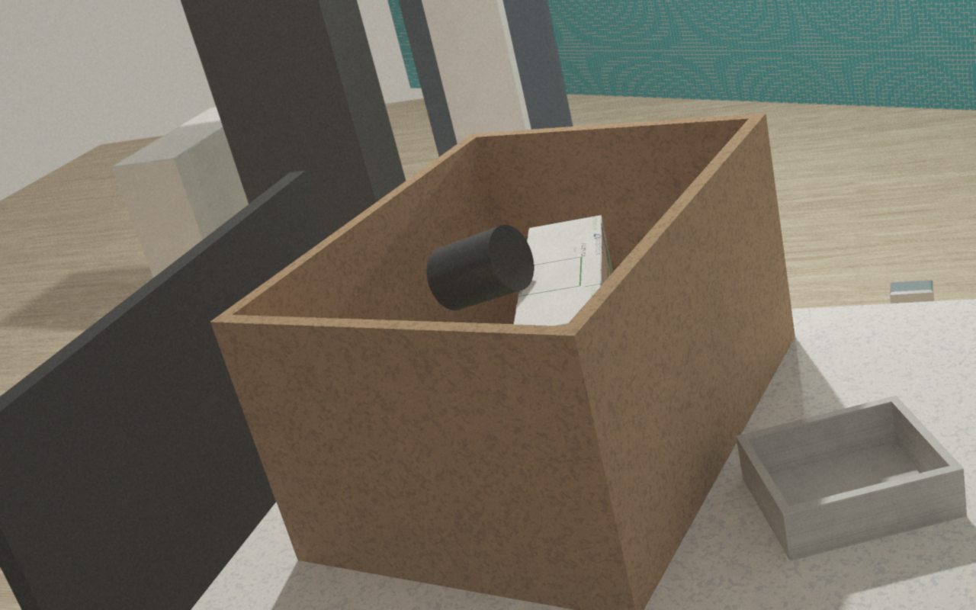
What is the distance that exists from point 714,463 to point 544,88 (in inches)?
71.45

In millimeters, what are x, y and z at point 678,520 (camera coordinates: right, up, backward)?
(138, -157, -825)

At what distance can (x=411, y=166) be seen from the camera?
480.1 cm

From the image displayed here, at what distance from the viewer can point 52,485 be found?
0.88 m

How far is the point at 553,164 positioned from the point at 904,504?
0.47 m

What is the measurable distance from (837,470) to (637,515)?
7.56 inches

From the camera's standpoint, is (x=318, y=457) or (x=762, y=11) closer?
(x=318, y=457)

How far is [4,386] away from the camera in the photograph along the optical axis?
361.5 centimetres

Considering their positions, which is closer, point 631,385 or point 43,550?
point 631,385

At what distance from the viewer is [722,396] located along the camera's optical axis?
900 mm

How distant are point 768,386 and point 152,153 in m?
2.88

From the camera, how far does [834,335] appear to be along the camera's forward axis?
1053mm

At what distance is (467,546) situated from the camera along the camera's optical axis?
0.81 meters

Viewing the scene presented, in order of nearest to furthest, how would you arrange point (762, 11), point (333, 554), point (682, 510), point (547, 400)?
1. point (547, 400)
2. point (682, 510)
3. point (333, 554)
4. point (762, 11)

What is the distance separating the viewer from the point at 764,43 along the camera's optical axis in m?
4.37

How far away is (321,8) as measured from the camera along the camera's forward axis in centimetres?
289.0

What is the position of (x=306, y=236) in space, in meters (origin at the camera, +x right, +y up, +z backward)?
(-0.198, 0.074, -1.237)
